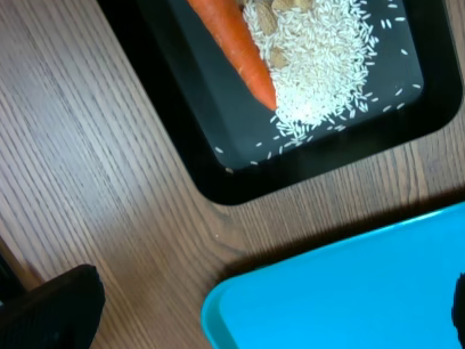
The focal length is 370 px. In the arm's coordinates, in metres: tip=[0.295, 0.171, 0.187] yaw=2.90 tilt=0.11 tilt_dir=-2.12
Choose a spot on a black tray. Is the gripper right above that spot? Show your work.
Black tray: at (190, 80)
Spot straight below the gripper: (270, 112)
Gap right in the image ≈ -0.057 m
Gap up in the image ≈ 0.024 m
Image right, in the arm's axes = (cos(yaw), sin(yaw)) = (cos(2.90), sin(2.90)) = (-0.971, 0.239)
Image up, in the arm's axes = (-sin(yaw), cos(yaw)) = (-0.239, -0.971)
Move = gap right × image right + gap up × image up = -0.057 × (-0.971, 0.239) + 0.024 × (-0.239, -0.971) = (0.050, -0.037) m
New position = tip + move = (0.295, 0.171) + (0.050, -0.037) = (0.345, 0.134) m
Distance to move = √(0.050² + (-0.037)²) = 0.062 m
Lined up (within 0.02 m)? 0.062 ≥ 0.02, so no
